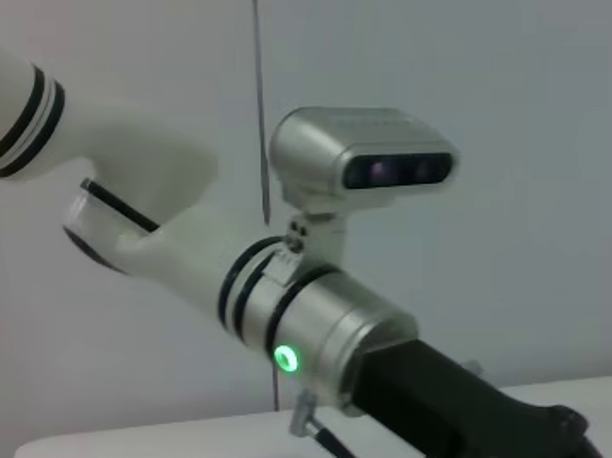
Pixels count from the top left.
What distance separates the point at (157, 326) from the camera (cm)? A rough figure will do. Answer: 83 centimetres.
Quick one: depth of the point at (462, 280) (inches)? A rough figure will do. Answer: 35 inches.
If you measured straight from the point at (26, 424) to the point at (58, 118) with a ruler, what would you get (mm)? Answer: 370 millimetres.
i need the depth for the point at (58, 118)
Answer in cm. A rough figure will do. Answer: 53 centimetres.
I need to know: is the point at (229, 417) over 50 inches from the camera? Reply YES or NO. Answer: NO.
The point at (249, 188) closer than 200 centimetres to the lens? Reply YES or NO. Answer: YES.
